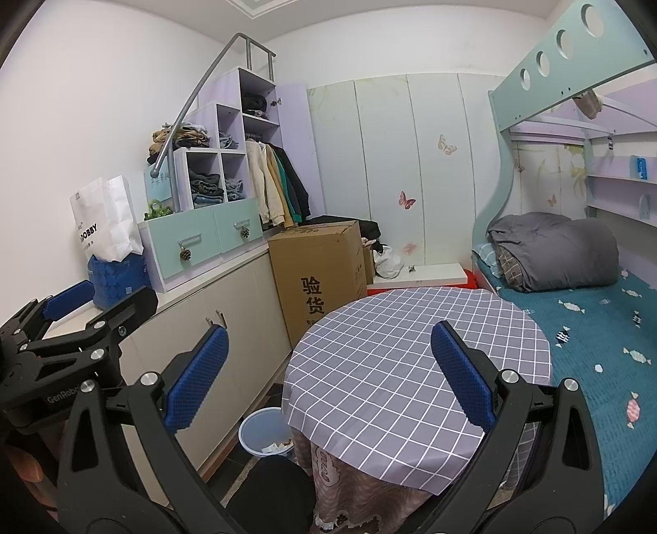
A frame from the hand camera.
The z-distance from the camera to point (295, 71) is 1.71 metres.
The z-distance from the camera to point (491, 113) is 1.36 metres.
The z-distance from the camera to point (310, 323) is 1.42 metres.
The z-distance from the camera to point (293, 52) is 1.66 metres.
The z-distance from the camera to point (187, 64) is 1.20 metres.
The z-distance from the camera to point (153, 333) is 0.67 metres.
